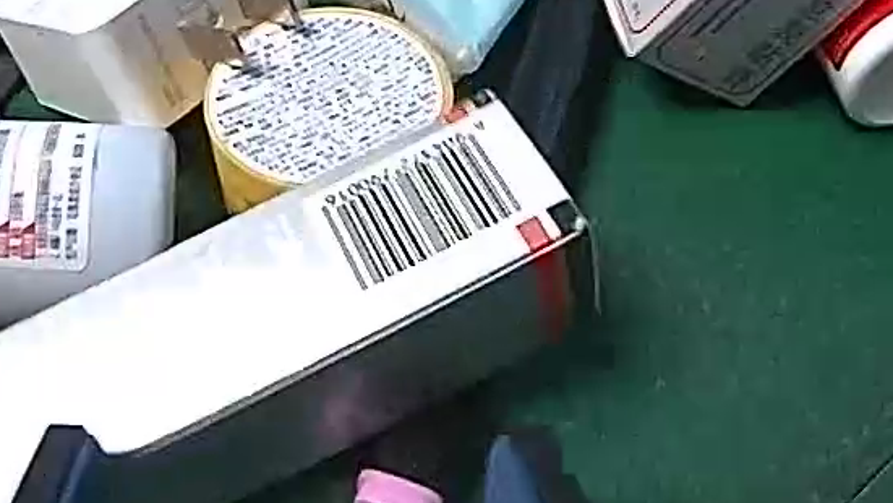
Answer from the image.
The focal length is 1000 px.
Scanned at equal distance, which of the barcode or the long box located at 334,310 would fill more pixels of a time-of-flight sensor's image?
The long box.
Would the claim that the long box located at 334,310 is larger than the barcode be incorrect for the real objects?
No.
